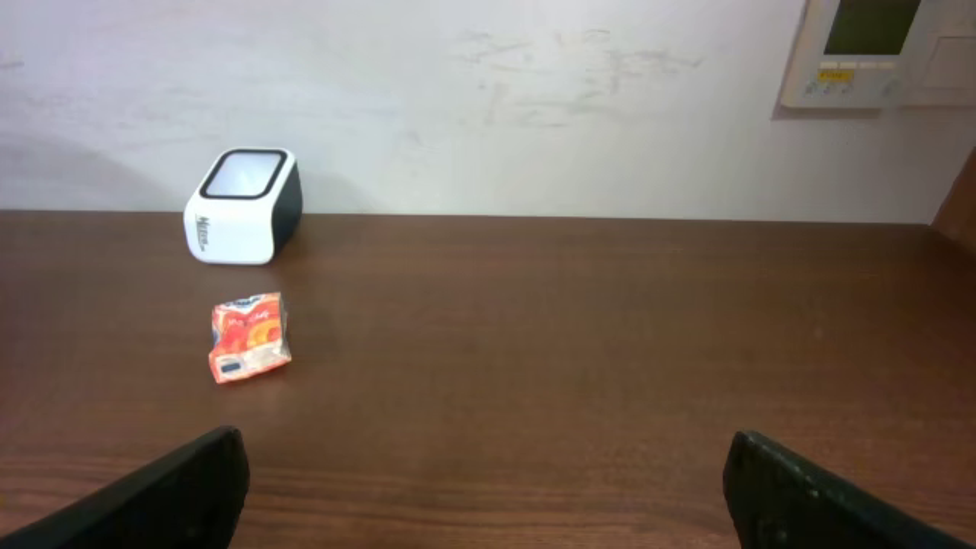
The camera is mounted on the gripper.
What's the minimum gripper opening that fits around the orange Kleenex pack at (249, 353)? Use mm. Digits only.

49

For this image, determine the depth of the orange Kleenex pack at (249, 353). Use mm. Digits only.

350

